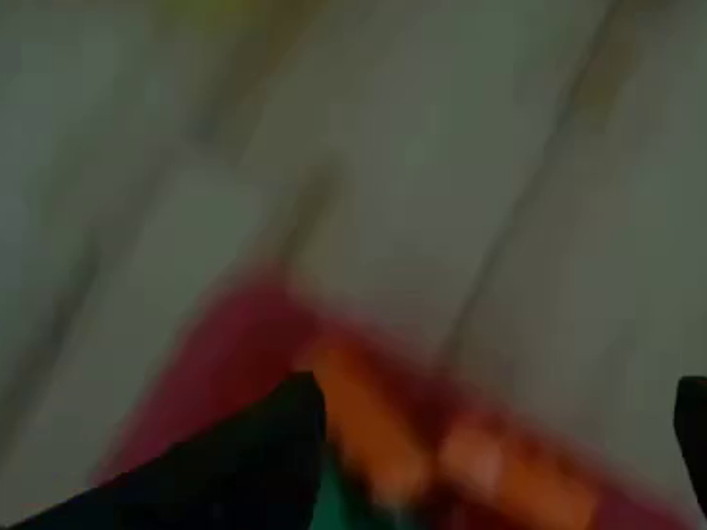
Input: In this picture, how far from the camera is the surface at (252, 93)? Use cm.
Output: 27.4 centimetres
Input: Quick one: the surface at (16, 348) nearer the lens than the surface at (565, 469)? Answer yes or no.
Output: no
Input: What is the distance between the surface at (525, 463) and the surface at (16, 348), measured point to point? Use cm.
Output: 20.4 centimetres
